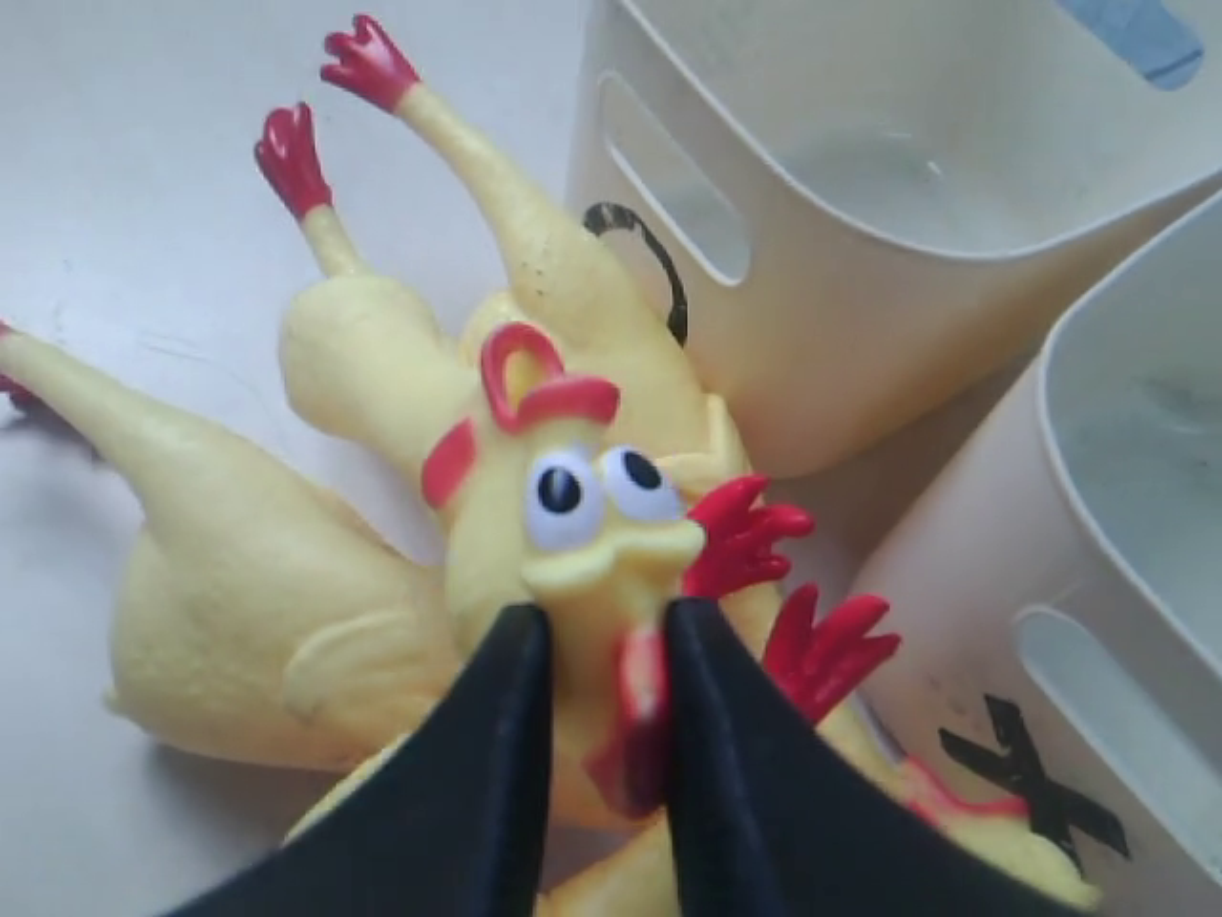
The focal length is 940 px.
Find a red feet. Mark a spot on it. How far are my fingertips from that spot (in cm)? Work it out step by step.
Where the fingertips would meet: at (604, 668), depth ≈ 12.0 cm
Red feet: at (375, 71), depth ≈ 30.9 cm
Ahead = object depth - fingertip depth = 30.9 - 12.0 = 18.9 cm
Right of the fingertips ≈ -7.6 cm
Down from the fingertips ≈ -14.5 cm
Total distance = √(ahead² + right² + down²) = √(18.9² + (-7.6)² + (-14.5)²) = 25.0 cm
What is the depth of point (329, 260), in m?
0.31
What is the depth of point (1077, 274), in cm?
27.5
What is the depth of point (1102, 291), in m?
0.24
